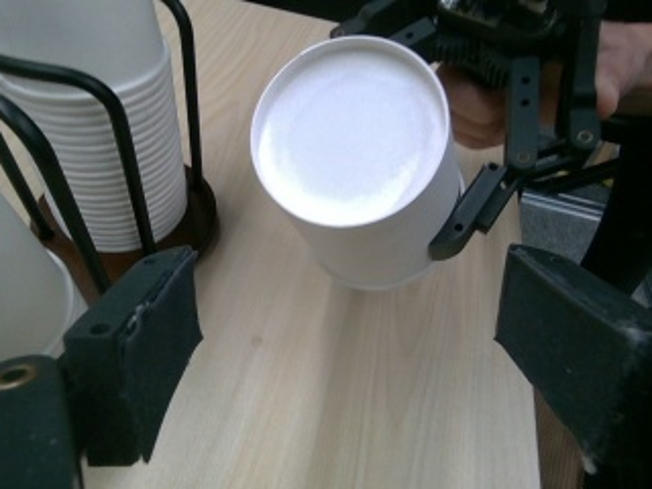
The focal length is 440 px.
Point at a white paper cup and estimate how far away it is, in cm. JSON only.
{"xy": [351, 141], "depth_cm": 12.4}
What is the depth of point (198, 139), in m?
0.258
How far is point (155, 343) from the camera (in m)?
0.077
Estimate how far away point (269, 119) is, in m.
0.130
